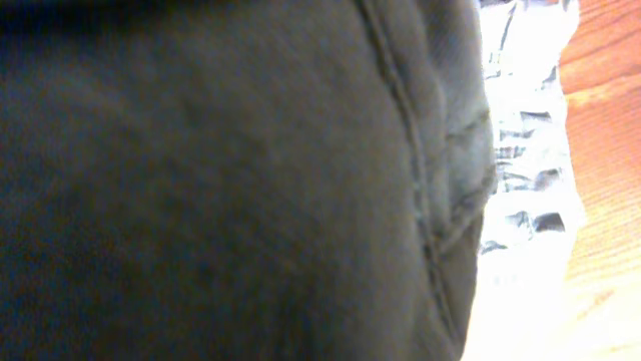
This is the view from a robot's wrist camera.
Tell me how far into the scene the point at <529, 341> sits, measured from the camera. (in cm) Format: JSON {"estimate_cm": 32.6}
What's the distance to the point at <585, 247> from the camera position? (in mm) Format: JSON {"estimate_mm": 319}
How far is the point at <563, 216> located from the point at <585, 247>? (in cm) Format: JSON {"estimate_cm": 4.0}
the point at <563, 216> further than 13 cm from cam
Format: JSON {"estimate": true}
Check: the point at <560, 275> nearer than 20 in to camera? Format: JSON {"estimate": true}
